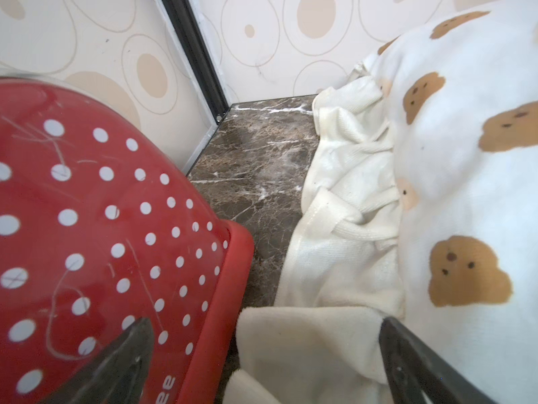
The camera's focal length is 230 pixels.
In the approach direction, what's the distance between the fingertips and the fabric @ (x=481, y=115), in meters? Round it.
0.07 meters ahead.
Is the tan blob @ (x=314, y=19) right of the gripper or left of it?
Right, no doubt.
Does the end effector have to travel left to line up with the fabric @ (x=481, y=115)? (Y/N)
N
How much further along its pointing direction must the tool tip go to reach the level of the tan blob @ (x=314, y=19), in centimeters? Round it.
Estimated 36 centimeters.
